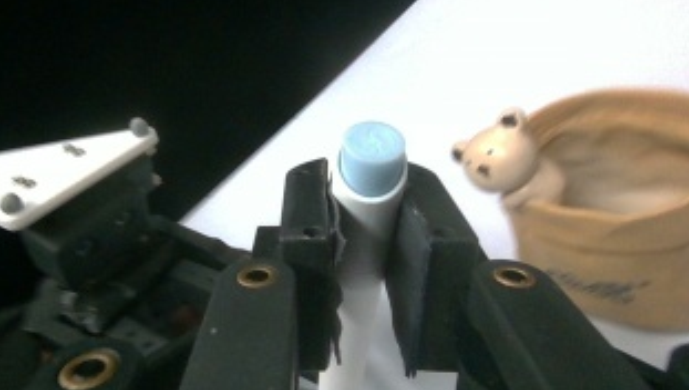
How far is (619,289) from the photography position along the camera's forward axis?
0.624 feet

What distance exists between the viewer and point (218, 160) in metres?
1.141

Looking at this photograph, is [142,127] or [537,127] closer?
[142,127]

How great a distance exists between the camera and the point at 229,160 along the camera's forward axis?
1153 mm

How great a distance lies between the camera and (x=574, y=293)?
0.684ft

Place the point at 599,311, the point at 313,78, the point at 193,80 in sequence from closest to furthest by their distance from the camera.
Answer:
the point at 599,311
the point at 193,80
the point at 313,78

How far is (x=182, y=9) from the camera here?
39.76 inches

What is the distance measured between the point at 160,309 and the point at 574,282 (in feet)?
0.553

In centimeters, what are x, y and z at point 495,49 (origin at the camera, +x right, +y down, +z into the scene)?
(12.4, -12.1, 40.4)

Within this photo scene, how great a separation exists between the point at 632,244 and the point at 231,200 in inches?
14.56

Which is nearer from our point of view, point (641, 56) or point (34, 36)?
point (641, 56)

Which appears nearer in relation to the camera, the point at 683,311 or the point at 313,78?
the point at 683,311

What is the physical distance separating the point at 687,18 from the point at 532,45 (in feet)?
0.318

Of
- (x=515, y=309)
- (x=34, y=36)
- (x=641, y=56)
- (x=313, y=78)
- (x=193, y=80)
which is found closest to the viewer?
(x=515, y=309)

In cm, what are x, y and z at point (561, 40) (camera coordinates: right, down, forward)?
(16.1, -11.5, 36.6)

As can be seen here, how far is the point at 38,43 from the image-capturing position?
90.0 cm

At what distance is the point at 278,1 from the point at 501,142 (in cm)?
105.7

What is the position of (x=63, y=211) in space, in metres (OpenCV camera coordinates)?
(-0.105, 0.006, 0.172)

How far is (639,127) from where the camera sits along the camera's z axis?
20.1 centimetres

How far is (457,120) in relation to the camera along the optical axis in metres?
0.369

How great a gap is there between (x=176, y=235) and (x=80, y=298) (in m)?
0.045

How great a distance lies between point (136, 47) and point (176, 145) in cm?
23.0

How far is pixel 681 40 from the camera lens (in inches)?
11.98
